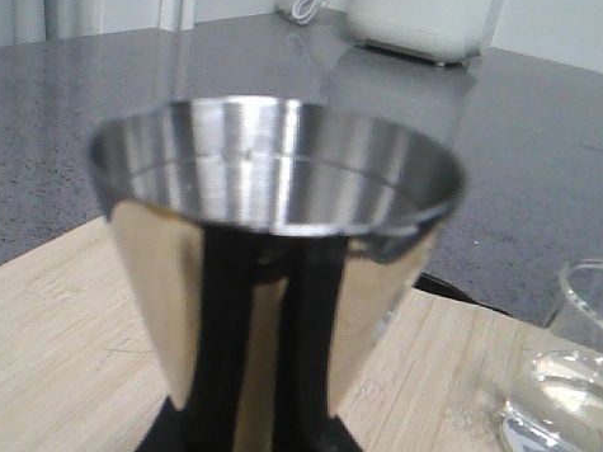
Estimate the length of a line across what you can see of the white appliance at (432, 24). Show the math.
Real size: about 19.5 cm
Edges: (348, 24), (485, 24)
Size in the image = 485 - 348 = 137 px
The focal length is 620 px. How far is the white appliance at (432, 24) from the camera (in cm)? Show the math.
Depth = focal length * real size / size in the image = 620 * 19.5 / 137 = 88.2 cm
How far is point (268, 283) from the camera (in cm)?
6.3
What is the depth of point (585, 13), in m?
1.103
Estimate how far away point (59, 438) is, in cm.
18.3
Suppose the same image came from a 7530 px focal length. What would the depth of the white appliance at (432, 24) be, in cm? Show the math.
Depth = focal length * real size / size in the image = 7530 * 19.5 / 137 = 1071.8 cm
